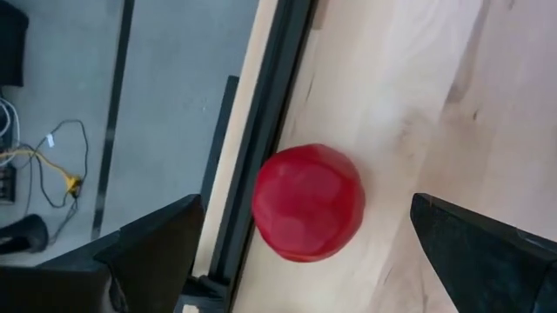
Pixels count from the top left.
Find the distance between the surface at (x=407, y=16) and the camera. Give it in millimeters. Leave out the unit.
165
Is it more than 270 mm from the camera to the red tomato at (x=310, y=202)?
No.
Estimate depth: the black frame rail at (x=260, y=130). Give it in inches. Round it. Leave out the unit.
7
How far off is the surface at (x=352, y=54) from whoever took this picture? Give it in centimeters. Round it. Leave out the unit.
18
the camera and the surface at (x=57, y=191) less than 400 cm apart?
Yes.
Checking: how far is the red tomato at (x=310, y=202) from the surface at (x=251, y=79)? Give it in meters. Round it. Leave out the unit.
0.10
